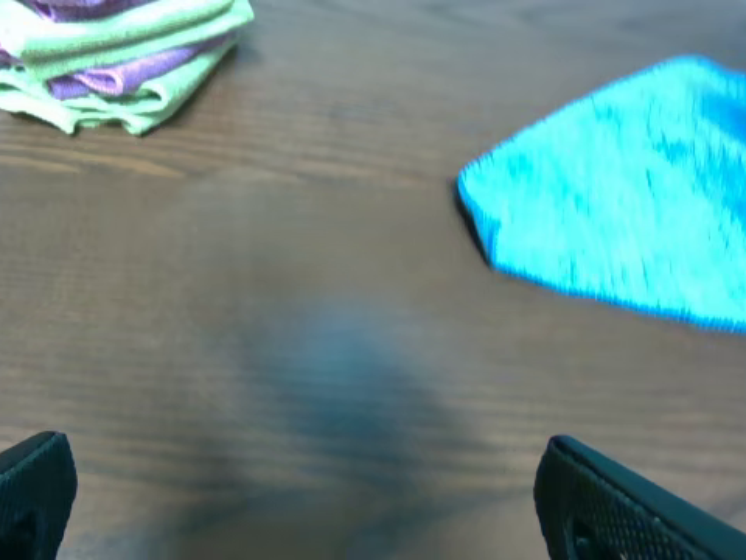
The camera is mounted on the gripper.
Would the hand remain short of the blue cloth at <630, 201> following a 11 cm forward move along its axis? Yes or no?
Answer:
Yes
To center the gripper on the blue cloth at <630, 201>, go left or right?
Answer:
Looks like right.
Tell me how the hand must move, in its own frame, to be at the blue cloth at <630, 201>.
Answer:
It's 21.2 cm to the right, 2.4 cm down and 24.2 cm forward.
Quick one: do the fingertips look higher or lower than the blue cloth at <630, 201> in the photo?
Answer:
In the photo, the fingertips appear lower than the blue cloth at <630, 201>.
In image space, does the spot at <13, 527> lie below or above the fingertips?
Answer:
In the photo, the spot at <13, 527> is below the fingertips.
